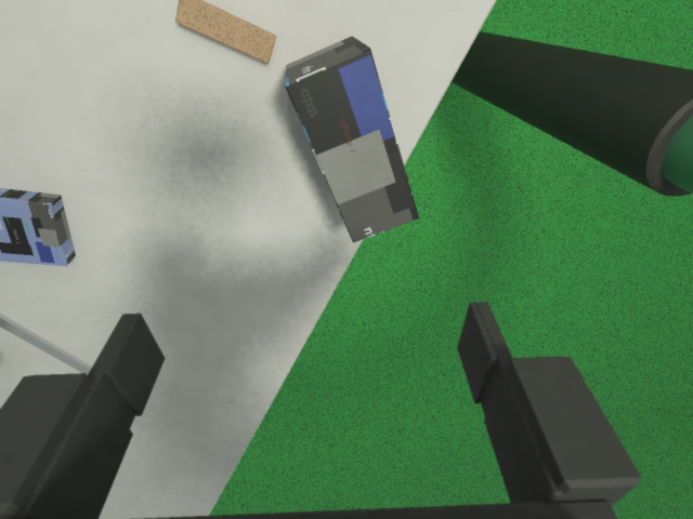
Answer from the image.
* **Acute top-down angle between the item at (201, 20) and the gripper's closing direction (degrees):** 25 degrees
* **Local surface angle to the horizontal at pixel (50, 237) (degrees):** 0 degrees
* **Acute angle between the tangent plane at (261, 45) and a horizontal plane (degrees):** 0 degrees
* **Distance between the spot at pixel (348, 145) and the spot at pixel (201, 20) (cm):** 11.2 cm
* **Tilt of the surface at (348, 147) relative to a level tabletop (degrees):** 0 degrees
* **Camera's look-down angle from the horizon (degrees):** 54 degrees
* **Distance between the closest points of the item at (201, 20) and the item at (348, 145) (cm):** 1.0 cm
